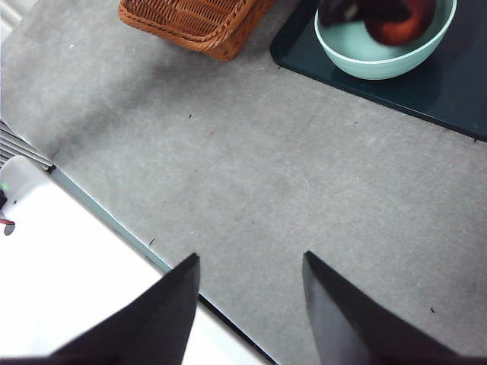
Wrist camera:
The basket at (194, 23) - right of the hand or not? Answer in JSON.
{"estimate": false}
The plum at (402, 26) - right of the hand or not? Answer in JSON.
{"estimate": true}
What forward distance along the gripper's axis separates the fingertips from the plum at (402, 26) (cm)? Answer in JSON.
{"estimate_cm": 23.3}
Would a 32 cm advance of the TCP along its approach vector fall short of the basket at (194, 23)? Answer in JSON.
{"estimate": true}
